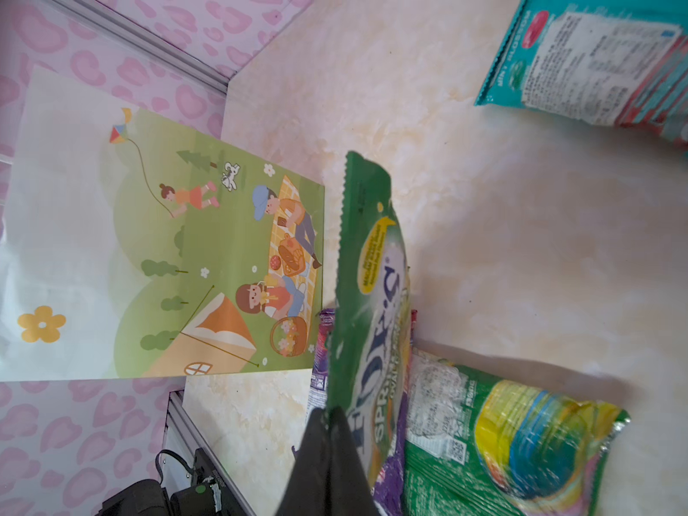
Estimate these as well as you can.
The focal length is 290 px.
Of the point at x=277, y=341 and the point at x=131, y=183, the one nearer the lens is the point at x=131, y=183.
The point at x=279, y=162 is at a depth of 0.457 m.
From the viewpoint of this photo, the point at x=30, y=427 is 0.507 m away.
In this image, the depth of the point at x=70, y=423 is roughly 0.548 m.
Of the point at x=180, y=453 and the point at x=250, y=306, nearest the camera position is the point at x=250, y=306.
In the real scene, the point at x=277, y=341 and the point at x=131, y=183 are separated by 0.188 m, point to point.
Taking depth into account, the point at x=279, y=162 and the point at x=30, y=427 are 0.666 m apart.
